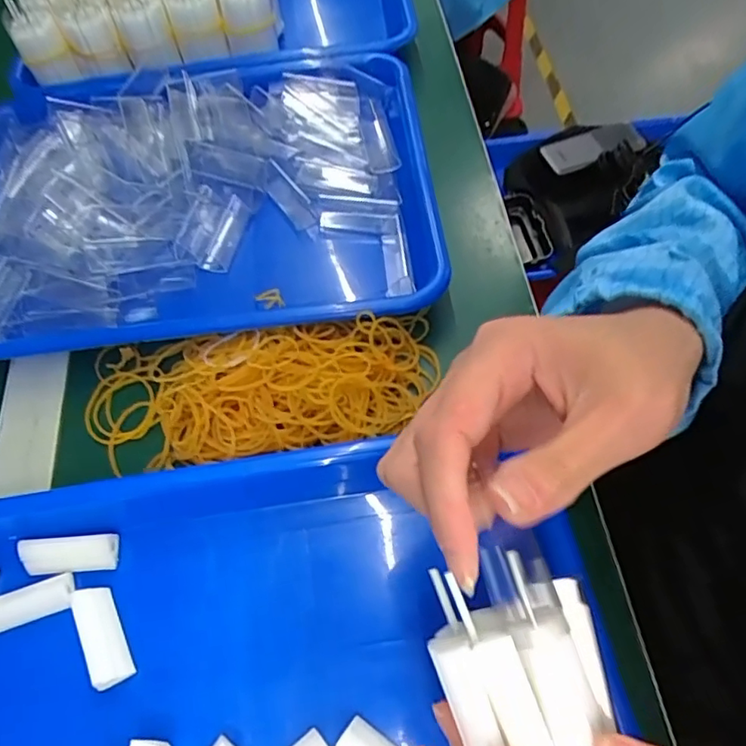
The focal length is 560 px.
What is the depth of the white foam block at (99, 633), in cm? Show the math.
Edges: (87, 588), (114, 686)
Real size ≈ 4.8 cm
Size in pixels = √((114 - 87)² + (686 - 588)²) = 102 px
Distance = focal length × real size / size in pixels = 560 × 4.8 / 102 = 26.4 cm
